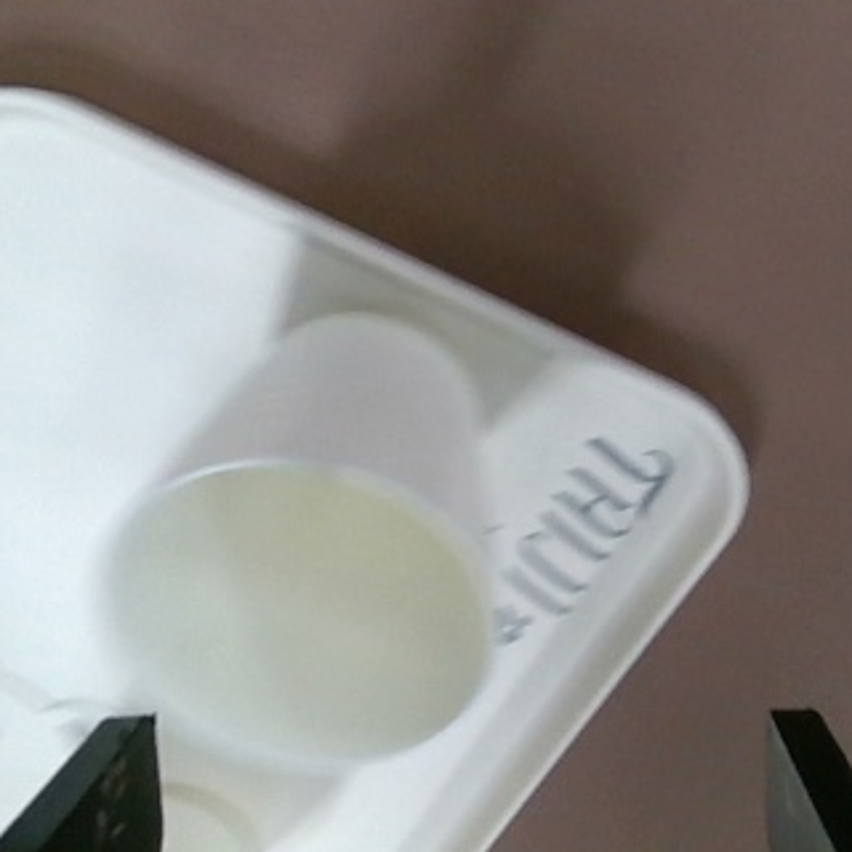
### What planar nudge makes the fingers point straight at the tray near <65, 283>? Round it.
Translate 10cm to the left and 7cm up.

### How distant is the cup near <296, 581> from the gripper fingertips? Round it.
Approximately 7cm.

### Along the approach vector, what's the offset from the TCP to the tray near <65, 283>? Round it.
Approx. 10cm.

